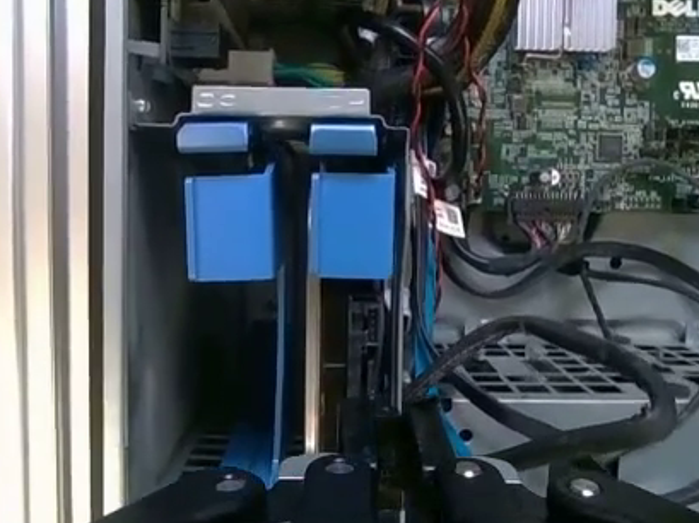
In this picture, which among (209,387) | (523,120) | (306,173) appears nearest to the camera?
(306,173)

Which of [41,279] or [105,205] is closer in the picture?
[105,205]

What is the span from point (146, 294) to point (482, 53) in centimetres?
14.7

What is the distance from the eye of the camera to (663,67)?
0.994 feet

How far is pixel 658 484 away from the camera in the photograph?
237 millimetres

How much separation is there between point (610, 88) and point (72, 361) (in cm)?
28.1

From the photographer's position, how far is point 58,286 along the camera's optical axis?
0.319 m

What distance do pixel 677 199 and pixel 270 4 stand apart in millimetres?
198

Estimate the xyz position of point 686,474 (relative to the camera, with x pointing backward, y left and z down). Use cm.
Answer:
(-23.7, -11.5, 7.2)

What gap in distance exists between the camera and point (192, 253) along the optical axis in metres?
0.168

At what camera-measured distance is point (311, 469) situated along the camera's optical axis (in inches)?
4.43

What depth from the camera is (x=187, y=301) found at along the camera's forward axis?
228mm

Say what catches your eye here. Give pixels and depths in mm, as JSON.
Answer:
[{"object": "disk", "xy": [361, 332], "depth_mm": 176}]

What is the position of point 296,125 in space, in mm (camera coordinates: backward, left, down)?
(-170, 13, -35)

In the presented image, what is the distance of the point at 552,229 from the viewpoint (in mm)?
304

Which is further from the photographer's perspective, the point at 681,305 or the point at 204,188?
the point at 681,305

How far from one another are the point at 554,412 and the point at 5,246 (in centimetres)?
25.3

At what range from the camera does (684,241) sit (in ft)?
1.064
